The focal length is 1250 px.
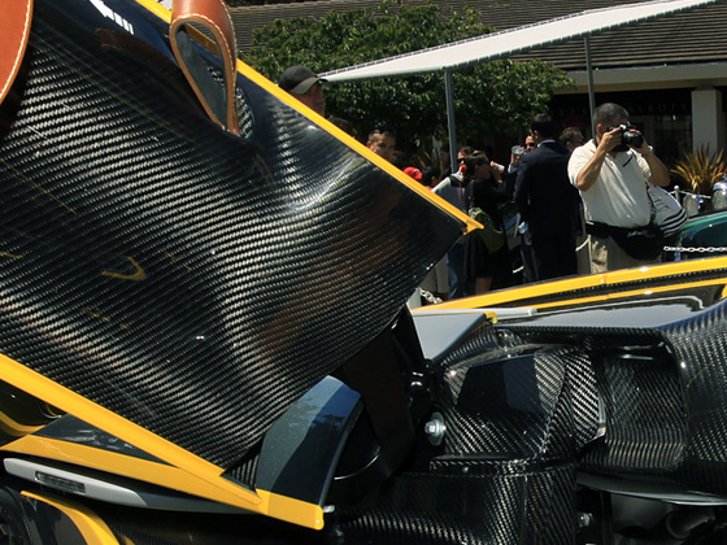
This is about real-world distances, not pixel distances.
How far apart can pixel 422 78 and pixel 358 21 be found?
1.45 m

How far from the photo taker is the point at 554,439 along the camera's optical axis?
169 centimetres

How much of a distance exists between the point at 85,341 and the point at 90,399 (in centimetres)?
6

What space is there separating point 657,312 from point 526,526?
47 cm

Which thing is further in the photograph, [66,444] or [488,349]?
[66,444]

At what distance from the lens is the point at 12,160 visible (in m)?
1.38

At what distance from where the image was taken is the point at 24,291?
139cm

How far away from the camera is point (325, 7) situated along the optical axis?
2952 centimetres

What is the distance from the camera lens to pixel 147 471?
1.96 metres

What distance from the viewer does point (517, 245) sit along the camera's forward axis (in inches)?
432

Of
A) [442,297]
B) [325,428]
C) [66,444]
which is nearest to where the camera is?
[325,428]

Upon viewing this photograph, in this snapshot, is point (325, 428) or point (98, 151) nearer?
point (98, 151)

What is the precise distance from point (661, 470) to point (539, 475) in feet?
0.56

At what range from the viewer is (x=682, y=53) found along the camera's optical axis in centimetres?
2237

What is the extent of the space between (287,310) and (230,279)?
0.24ft

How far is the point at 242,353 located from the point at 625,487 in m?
0.55

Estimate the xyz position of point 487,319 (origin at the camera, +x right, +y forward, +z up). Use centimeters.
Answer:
(22, 217, -8)

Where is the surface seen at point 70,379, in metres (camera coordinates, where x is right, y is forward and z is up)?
(-0.31, 1.41, -0.12)

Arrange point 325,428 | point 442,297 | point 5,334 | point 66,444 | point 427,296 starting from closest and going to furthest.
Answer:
point 5,334 → point 325,428 → point 66,444 → point 427,296 → point 442,297

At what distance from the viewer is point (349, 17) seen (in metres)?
20.0

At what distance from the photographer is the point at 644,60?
2275cm

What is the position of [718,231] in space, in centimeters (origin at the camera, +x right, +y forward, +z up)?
(345, 1187, 42)

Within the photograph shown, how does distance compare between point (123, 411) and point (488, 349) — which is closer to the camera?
point (123, 411)
